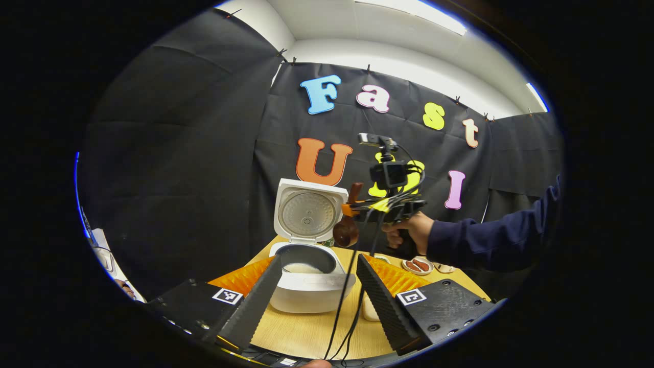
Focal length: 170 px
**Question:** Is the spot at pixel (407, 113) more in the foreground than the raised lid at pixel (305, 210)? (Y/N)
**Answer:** N

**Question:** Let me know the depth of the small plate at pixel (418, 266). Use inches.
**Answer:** Roughly 25.5 in.

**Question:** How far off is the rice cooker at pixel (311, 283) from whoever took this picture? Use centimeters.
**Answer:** The rice cooker at pixel (311, 283) sits about 29.4 cm away.

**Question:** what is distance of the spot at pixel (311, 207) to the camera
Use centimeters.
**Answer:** Depth: 50.5 cm.

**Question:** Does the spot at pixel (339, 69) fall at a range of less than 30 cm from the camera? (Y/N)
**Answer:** N

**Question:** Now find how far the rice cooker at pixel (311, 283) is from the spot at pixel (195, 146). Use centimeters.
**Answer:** About 73.6 cm, straight-line.

